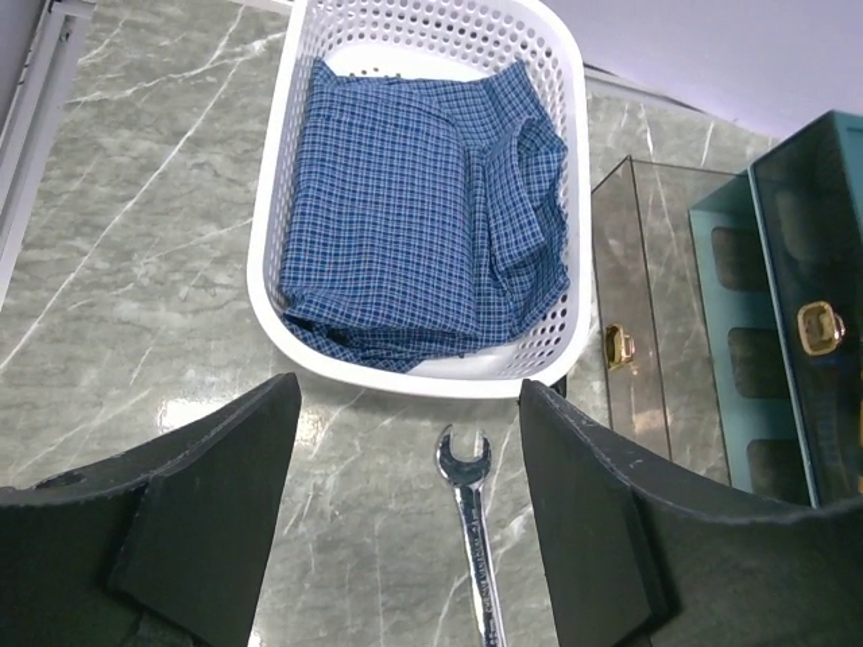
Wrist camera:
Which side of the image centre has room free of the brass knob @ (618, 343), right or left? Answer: Left.
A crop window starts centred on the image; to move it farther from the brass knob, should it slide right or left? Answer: Left.
